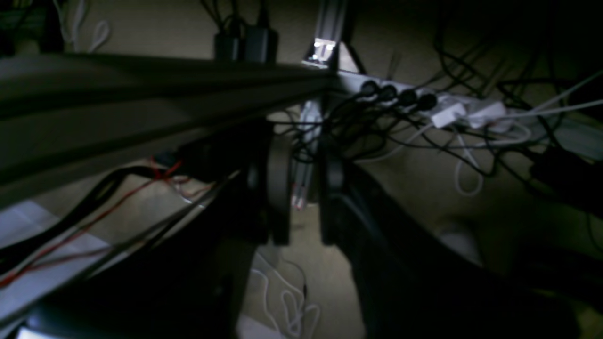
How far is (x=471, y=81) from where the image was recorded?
28.5 centimetres

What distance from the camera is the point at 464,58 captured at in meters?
0.28

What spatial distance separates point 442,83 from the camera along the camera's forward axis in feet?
0.97

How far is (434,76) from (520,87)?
0.09 m

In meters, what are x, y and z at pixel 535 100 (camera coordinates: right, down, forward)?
(0.247, -0.073, 0.269)

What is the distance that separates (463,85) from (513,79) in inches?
1.83

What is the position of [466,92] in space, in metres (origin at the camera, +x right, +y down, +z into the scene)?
(0.186, -0.088, 0.290)

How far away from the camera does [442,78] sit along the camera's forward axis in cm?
29.4

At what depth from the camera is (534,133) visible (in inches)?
10.86

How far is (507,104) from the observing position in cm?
27.9

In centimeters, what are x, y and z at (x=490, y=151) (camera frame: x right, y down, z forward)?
(21.7, -2.1, 29.6)

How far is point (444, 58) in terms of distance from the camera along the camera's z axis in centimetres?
28.7

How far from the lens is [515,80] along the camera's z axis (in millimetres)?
271

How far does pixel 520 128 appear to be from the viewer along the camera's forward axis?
0.28 metres
